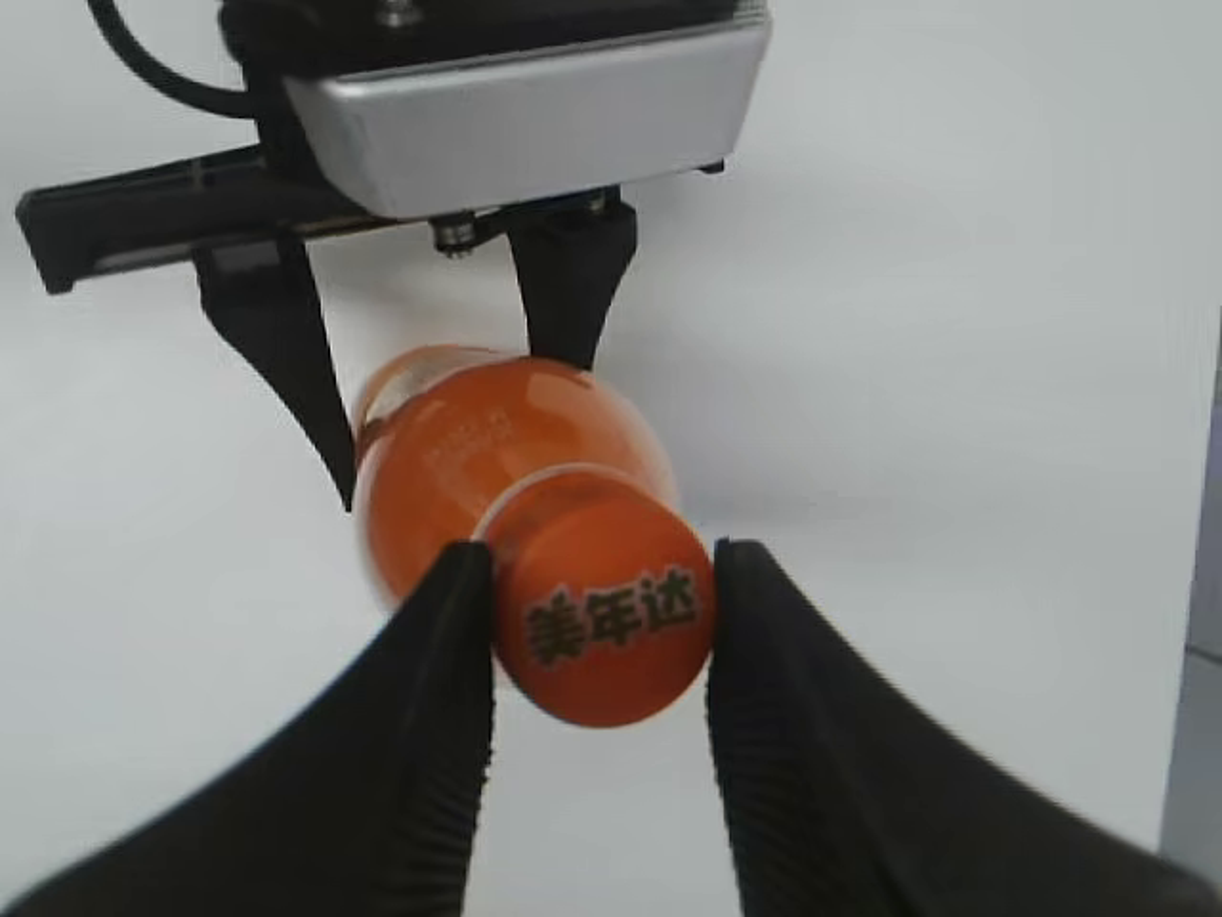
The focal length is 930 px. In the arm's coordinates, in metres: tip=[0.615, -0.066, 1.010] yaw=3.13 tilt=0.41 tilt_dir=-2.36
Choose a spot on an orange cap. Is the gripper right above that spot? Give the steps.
Orange cap: pixel (606, 616)
Where the gripper would land: (606, 620)
Offset right in the picture ≈ -0.002 m
Offset up in the picture ≈ 0.003 m
Picture right, in the arm's axes = (cos(yaw), sin(yaw)) = (cos(3.13), sin(3.13)) = (-1.000, 0.012)
Picture up, in the arm's axes = (-sin(yaw), cos(yaw)) = (-0.012, -1.000)
Move = offset right * picture right + offset up * picture up = -0.002 * (-1.000, 0.012) + 0.003 * (-0.012, -1.000) = (0.002, -0.003) m
New position = tip + move = (0.615, -0.066) + (0.002, -0.003) = (0.617, -0.069) m
Length of the move = sqrt(0.002^2 + (-0.003)^2) = 0.004 m
Lined up (within 0.02 m)? 0.004 < 0.02, so yes
